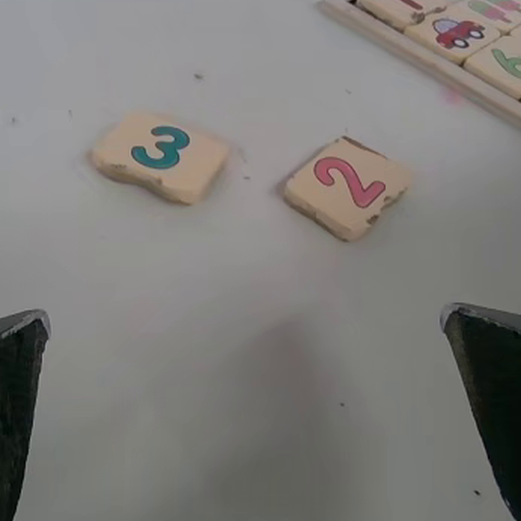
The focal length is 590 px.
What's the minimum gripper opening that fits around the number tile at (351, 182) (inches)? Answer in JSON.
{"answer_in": 1}
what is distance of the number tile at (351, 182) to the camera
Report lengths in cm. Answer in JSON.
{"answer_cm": 17}
